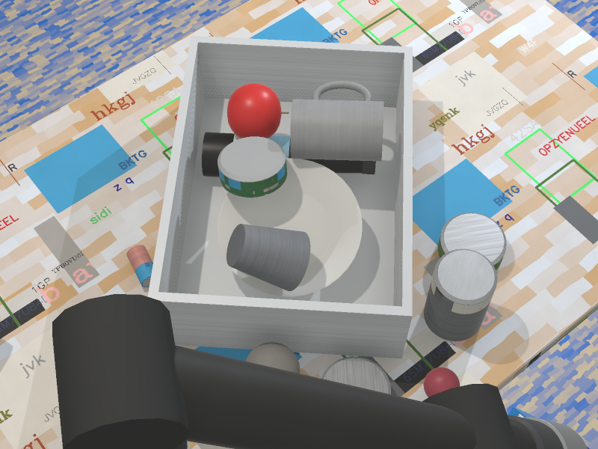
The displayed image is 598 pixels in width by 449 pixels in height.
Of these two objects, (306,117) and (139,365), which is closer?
(139,365)

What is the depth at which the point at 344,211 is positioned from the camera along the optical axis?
3.924ft

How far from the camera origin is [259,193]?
3.792 feet

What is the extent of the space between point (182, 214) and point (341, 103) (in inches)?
9.84

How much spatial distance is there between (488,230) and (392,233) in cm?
12.5

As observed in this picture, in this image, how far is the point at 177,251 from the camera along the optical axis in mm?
1197

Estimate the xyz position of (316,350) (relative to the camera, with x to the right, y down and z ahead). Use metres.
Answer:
(0.022, 0.155, 1.159)

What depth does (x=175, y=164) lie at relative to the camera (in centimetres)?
116.7

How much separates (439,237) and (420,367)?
176 millimetres

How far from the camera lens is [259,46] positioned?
50.03 inches

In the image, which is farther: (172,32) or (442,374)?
(172,32)

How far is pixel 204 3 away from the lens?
2.71 m

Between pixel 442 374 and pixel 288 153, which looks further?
pixel 288 153

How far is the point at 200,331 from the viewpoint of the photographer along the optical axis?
113.4 centimetres

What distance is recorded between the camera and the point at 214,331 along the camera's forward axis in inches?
44.54

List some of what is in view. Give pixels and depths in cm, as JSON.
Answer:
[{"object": "can", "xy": [474, 236], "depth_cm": 121.4}, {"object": "mug", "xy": [337, 126], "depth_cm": 116.7}]

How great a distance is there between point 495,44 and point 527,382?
0.95 metres

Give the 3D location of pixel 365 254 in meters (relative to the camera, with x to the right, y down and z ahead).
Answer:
(0.088, 0.039, 1.237)
